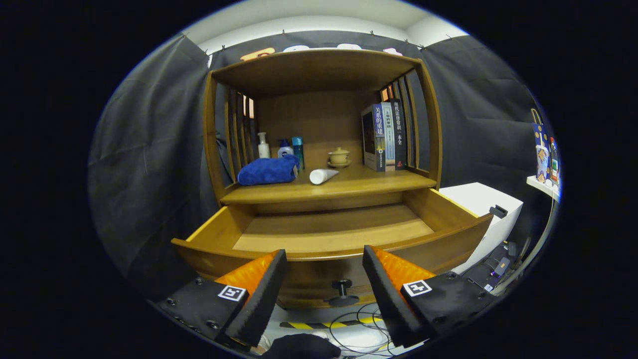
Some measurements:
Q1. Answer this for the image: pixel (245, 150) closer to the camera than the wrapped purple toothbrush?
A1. Not in the image

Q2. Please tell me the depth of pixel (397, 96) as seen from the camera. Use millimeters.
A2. 484 millimeters

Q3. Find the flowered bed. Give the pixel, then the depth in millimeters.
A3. Not visible

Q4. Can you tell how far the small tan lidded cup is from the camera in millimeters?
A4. 623 millimeters

